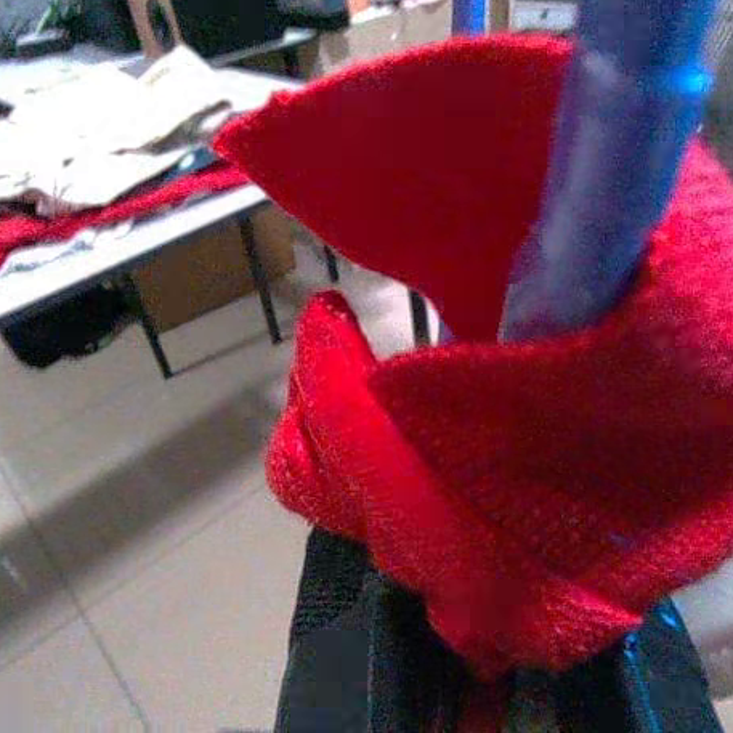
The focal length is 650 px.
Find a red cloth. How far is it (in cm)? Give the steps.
Location: (544, 485)
Edges: (313, 86), (687, 581)
Size in the image = sqrt((687 - 313)**2 + (581 - 86)**2) = 620 px
Physical size ~ 5.7 cm
Distance = focal length * physical size / size in the image = 650 * 5.7 / 620 = 6.0 cm
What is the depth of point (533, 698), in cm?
6.5
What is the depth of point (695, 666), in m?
0.064
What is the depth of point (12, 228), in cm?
76.4
